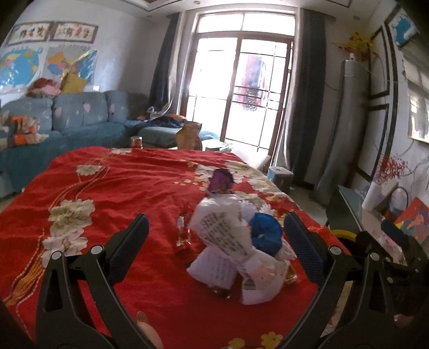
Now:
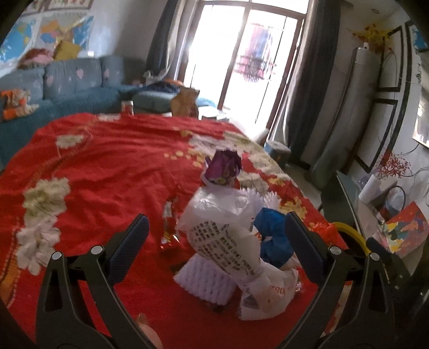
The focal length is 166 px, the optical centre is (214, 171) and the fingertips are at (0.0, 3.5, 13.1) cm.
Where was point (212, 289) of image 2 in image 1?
[217, 274]
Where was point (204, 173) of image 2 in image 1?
[208, 188]
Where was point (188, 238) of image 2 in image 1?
[197, 231]
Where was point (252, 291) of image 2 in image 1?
[248, 271]
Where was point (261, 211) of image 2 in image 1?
[254, 215]
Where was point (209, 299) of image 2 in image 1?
[216, 283]
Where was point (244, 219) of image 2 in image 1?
[233, 208]
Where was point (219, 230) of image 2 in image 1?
[218, 218]
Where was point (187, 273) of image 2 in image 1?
[197, 265]
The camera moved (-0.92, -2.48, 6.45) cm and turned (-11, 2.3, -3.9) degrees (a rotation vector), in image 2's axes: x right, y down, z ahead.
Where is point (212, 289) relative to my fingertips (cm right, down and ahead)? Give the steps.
In image 1: (217, 274)
Lens distortion: too large to triangulate
Estimated depth ≈ 13.2 cm
Right of the camera ≈ -0.2 cm
Down from the camera ≈ 11.6 cm
From the fingertips = (right, down, depth) - fingertips = (-0.2, 11.6, 13.2) - (0.0, 3.5, 13.1) = (-0.2, 8.1, 0.1) cm
Between the fingers? no
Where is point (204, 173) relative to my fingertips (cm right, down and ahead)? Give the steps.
In image 1: (208, 188)
Lens distortion: small
Without the rotation = (208, 188) rotated by (11, -2.3, 3.9) degrees = (201, 155)
Disparity in y = 155 - 173 = -18 px
Pixels from centre = 155 - 171 = -16 px
Depth = (focal length * move down - pixels from centre * move ahead) / disparity = (166 * (-2.48) - (-16) * 6.45) / (-18) = (-411.68 - (-103.2)) / (-18) = -308.48 / (-18) = 17.1 cm
Right of the camera = (x - centre x) * depth / focal length = (204 - 214) * 17.1 / 166 = -1.0 cm
Down from the camera = (y - centre y) * depth / focal length = (173 - 171) * 17.1 / 166 = 0.2 cm
From the fingertips = (right, down, depth) - fingertips = (-1.0, 0.2, 17.1) - (0.0, 3.5, 13.1) = (-1.0, -3.3, 4.0) cm
Between the fingers? no
